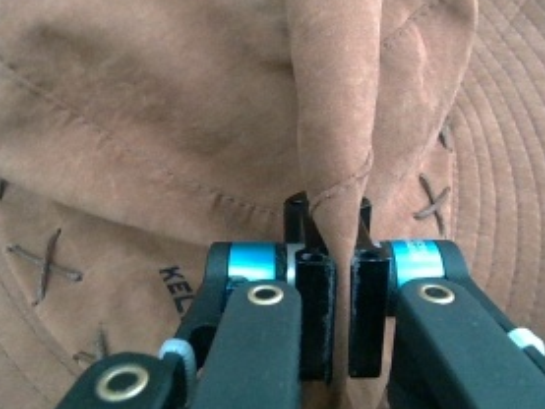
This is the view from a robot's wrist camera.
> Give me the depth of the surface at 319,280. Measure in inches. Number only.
3.4
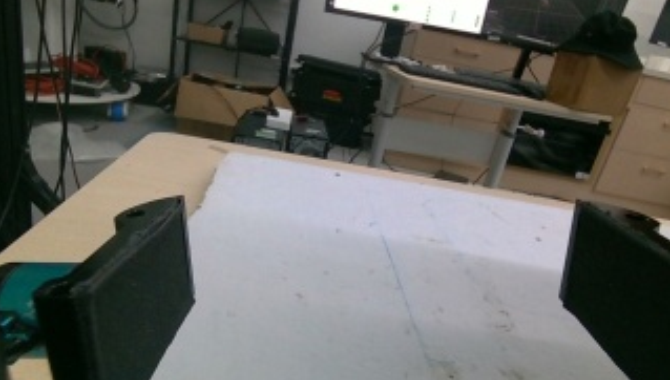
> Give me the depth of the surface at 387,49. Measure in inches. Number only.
76.0
